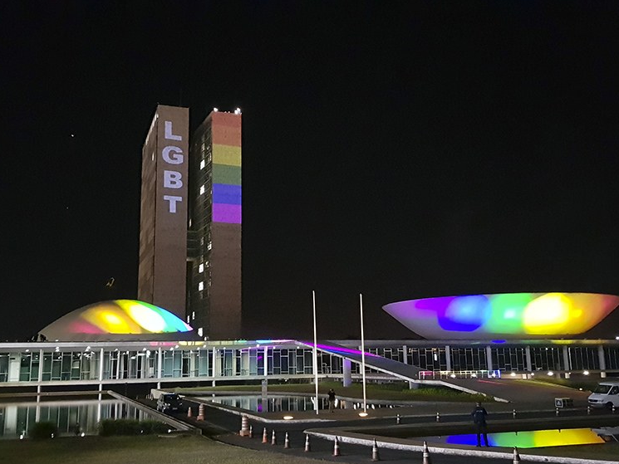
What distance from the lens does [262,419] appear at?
30334mm

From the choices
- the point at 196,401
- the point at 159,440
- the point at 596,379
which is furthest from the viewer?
the point at 596,379

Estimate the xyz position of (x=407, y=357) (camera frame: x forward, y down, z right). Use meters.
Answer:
(74.57, 14.70, 11.47)

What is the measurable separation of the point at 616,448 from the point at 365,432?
9.16m

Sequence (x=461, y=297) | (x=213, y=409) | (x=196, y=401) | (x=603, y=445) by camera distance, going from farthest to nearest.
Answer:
(x=461, y=297) > (x=196, y=401) > (x=213, y=409) > (x=603, y=445)

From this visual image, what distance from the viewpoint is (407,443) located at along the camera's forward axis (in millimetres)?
20116

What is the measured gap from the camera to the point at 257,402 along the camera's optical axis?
44.2 m

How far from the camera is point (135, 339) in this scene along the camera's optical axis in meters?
68.8

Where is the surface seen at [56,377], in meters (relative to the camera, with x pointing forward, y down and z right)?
(65.64, 15.03, -26.18)

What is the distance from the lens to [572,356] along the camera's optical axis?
257 ft

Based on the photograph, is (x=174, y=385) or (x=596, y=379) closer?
(x=596, y=379)

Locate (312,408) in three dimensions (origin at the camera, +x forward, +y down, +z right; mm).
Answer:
(39276, 10929, 204)

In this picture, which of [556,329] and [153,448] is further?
[556,329]

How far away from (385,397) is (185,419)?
16760mm

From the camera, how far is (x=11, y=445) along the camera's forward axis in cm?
2171

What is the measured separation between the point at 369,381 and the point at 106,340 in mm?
26917

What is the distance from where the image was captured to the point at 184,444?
21799 millimetres

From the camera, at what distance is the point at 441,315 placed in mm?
73225

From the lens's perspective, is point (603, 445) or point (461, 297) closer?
point (603, 445)

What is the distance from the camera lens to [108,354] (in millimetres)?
67795

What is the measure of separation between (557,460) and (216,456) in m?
9.48

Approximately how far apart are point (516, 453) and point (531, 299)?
59.6 m

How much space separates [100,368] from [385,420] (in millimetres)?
43599
